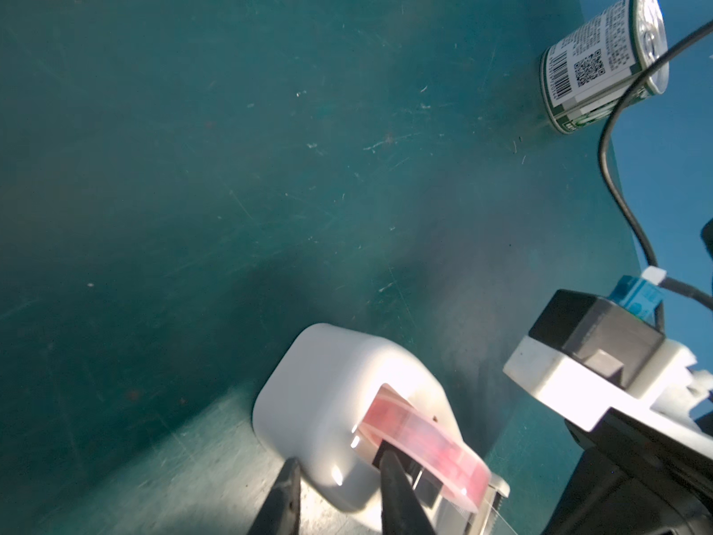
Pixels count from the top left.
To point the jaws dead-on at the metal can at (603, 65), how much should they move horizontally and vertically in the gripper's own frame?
right by 19.0 cm, then up by 11.7 cm
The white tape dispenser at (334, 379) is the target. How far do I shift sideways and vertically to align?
left by 0.3 cm, then up by 1.4 cm
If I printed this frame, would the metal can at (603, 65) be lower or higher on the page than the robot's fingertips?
higher
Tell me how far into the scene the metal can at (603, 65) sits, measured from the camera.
21.8 cm
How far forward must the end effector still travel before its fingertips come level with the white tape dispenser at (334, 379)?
1.2 cm
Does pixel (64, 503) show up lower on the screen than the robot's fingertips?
yes
